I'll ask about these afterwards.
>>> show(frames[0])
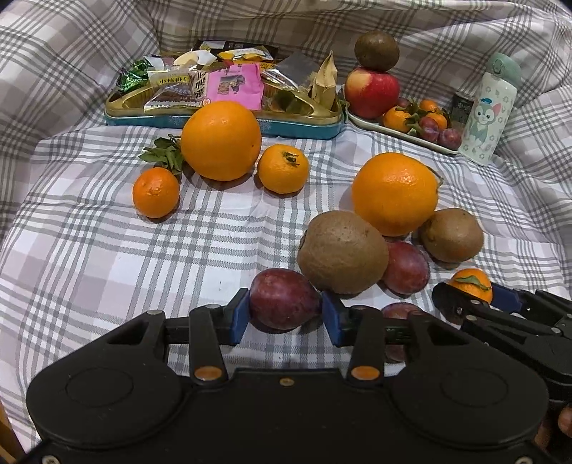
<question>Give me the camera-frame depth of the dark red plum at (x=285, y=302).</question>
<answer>about 14.4cm</answer>
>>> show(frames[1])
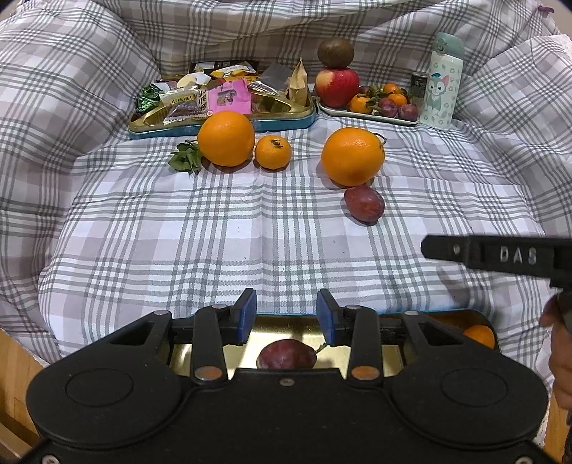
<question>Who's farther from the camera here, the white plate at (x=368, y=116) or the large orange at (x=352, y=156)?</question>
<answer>the white plate</answer>
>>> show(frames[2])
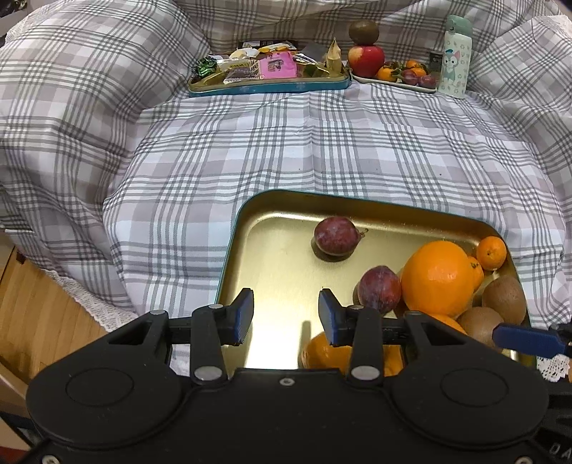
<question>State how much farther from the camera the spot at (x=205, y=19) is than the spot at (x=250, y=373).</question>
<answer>about 38.4cm</answer>
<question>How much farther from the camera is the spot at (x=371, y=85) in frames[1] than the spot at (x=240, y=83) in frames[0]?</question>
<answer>20.8cm</answer>
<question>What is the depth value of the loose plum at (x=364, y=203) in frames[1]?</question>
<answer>about 25.8cm</answer>
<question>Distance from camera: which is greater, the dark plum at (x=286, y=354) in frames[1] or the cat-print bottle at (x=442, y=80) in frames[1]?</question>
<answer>the cat-print bottle</answer>
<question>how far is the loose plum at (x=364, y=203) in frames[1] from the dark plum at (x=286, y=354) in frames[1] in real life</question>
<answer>about 16.1cm</answer>
